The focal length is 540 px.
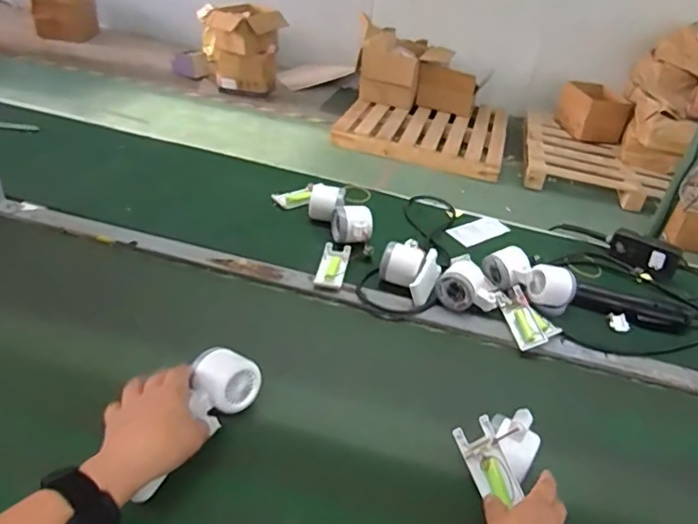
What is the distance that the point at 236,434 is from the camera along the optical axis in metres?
0.58

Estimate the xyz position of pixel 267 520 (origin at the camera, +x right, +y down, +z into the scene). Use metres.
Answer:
(-0.075, 0.245, 0.523)

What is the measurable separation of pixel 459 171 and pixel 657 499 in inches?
96.00

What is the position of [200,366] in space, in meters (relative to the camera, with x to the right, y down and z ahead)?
(-0.153, 0.111, 0.593)

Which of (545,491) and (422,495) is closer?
(545,491)

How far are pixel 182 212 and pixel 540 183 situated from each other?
226.8 cm

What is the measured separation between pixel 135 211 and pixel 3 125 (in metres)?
0.36

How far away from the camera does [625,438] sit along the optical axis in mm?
626

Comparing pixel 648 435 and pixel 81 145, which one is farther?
pixel 81 145

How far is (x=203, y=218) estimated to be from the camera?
3.094 ft

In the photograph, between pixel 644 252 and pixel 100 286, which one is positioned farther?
pixel 644 252

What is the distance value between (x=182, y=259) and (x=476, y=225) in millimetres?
514

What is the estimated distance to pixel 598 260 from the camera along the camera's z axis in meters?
0.93

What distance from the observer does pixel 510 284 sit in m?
0.80

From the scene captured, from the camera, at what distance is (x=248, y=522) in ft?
1.71

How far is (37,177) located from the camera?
3.197 ft

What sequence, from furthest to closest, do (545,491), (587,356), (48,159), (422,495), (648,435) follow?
(48,159)
(587,356)
(648,435)
(422,495)
(545,491)

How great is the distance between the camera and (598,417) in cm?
64.8

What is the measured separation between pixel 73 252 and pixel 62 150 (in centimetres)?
31.6

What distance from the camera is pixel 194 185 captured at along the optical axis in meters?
1.01

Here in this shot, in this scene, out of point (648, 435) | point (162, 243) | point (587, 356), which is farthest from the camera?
point (162, 243)

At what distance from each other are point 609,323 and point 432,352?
0.29 metres

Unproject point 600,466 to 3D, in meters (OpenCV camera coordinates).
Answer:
(0.289, 0.234, 0.593)
